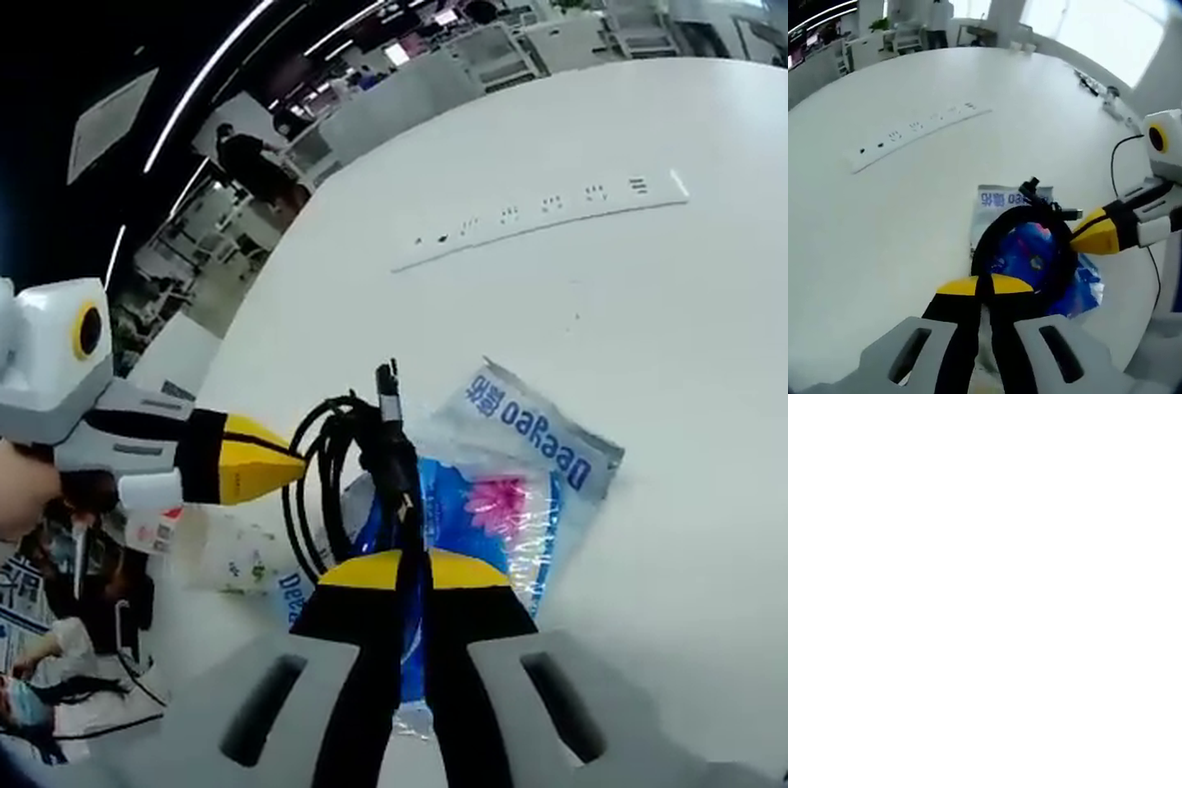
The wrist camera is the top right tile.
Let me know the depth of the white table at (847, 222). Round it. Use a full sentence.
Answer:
The white table at (847, 222) sits 17 cm from the camera.
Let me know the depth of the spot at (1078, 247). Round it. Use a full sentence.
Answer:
The spot at (1078, 247) sits 14 cm from the camera.
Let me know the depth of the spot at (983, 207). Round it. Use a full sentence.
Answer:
The spot at (983, 207) sits 21 cm from the camera.
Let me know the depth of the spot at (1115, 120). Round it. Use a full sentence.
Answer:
The spot at (1115, 120) sits 57 cm from the camera.
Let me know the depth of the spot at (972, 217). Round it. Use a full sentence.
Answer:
The spot at (972, 217) sits 21 cm from the camera.
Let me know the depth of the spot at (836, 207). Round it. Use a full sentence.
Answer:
The spot at (836, 207) sits 18 cm from the camera.
